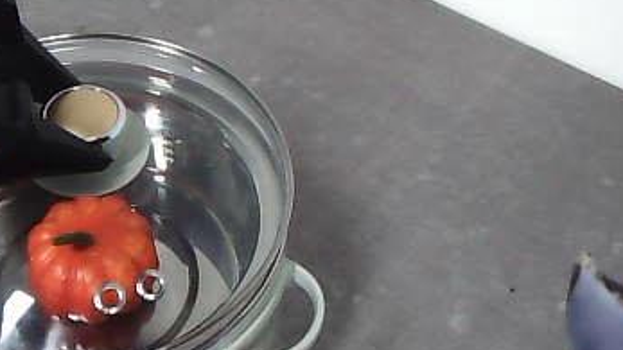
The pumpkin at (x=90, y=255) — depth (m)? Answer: about 0.480 meters
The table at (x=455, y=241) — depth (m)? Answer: about 0.655 meters
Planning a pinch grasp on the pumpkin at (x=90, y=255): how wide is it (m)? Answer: about 0.079 meters
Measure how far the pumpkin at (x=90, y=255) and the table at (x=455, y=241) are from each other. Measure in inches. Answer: about 12.1 inches
